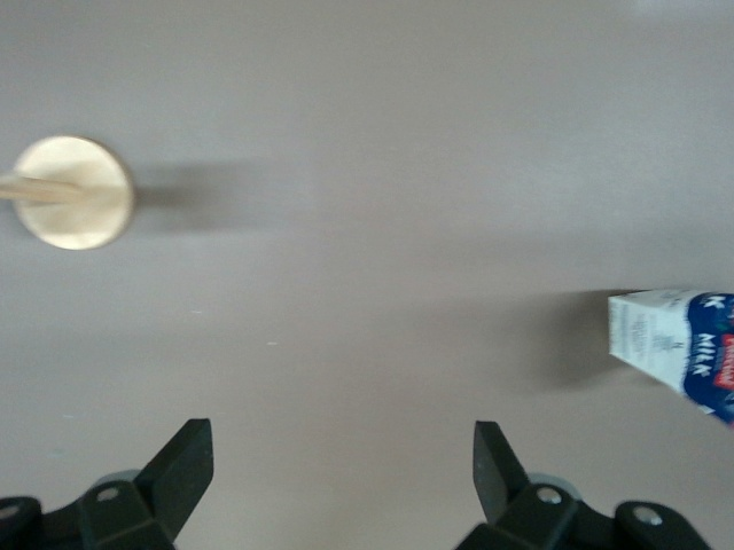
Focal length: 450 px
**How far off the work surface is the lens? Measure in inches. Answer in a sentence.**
The lens's height over the work surface is 20.1 inches.

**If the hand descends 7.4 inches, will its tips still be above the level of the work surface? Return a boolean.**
true

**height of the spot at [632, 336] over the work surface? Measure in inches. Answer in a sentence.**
The spot at [632, 336] is 1.4 inches above the work surface.

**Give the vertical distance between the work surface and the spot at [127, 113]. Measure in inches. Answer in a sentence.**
Measured up from the work surface, the spot at [127, 113] is at 0.0 inches.

